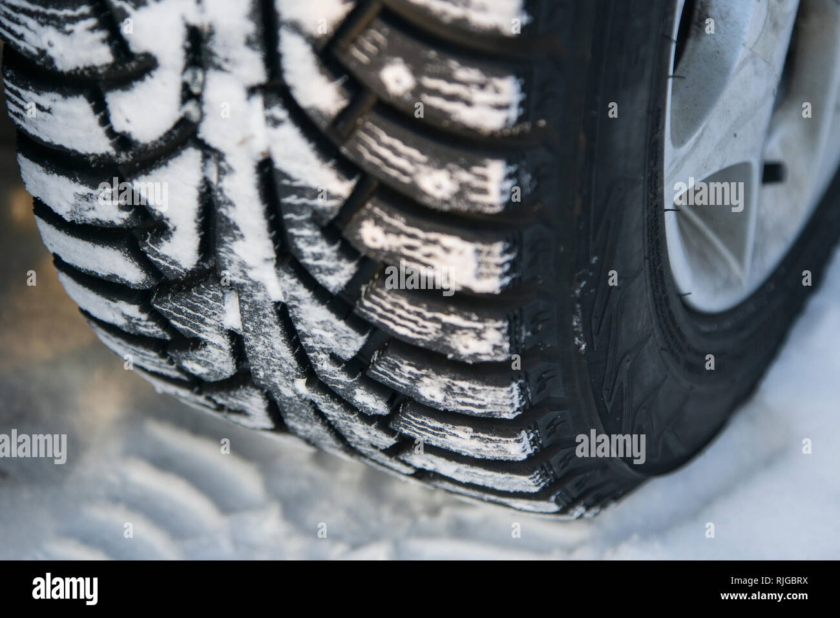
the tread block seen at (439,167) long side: 5.8 centimeters
